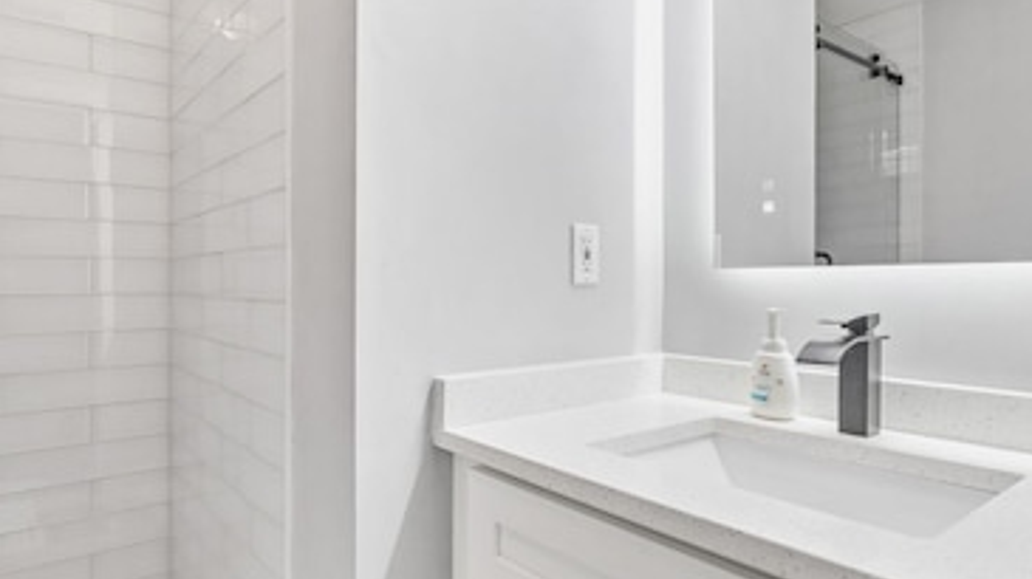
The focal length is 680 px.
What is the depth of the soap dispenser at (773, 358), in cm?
117.4
